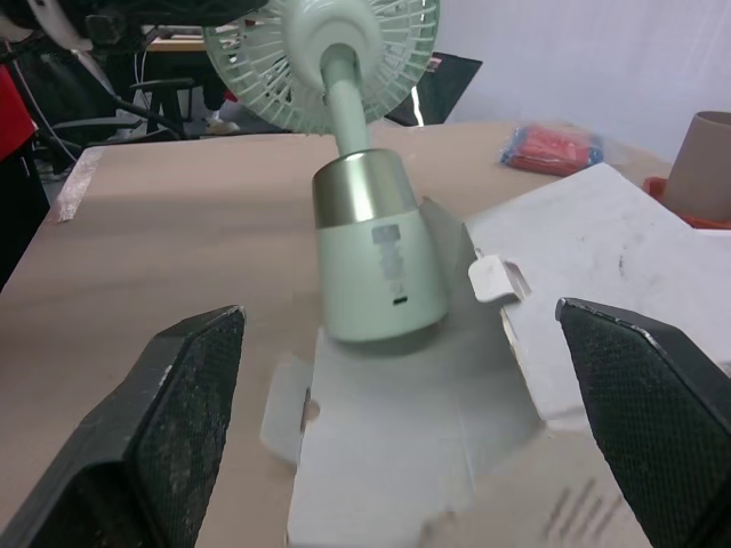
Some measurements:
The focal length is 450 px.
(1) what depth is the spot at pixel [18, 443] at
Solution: about 8.6 inches
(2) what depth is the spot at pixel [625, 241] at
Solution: about 7.3 inches
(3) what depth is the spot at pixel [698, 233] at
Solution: about 6.8 inches
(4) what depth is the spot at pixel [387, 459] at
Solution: about 8.6 inches
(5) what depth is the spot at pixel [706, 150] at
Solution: about 16.4 inches
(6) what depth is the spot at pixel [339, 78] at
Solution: about 10.5 inches
